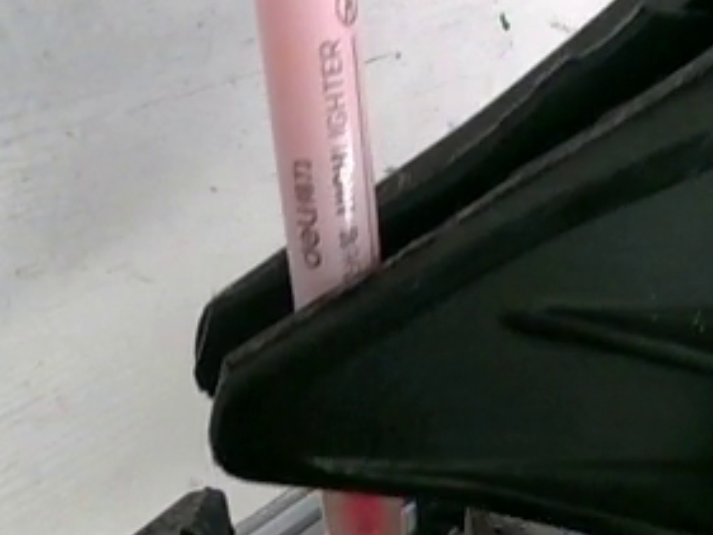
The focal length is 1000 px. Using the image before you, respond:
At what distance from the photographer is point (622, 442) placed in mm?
116

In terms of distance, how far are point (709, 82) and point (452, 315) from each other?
3.5cm

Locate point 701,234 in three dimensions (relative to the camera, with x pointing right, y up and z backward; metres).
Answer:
(0.037, 0.003, -0.106)

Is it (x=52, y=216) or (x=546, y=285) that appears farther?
(x=52, y=216)

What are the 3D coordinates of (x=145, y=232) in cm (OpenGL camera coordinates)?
(-6.4, 1.0, -30.9)

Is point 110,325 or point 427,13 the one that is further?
point 427,13

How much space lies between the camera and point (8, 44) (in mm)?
262

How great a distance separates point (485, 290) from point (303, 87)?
27 mm

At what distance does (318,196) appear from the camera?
0.334ft

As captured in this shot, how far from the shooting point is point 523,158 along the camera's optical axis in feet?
0.391

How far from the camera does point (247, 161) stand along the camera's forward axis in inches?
12.99

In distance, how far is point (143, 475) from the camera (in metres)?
0.335

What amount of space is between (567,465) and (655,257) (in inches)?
1.06

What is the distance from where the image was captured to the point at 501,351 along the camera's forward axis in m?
0.107

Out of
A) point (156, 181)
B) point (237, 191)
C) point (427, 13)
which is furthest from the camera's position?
point (427, 13)

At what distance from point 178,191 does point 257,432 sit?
0.217 metres

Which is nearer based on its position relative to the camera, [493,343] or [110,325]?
[493,343]

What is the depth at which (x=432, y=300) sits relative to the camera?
0.103 m

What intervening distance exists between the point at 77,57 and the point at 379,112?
0.124 metres

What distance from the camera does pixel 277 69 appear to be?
0.096 metres

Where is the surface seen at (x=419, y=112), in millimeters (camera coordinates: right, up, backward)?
(24, 57, -386)

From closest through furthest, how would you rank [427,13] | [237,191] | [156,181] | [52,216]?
[52,216] < [156,181] < [237,191] < [427,13]
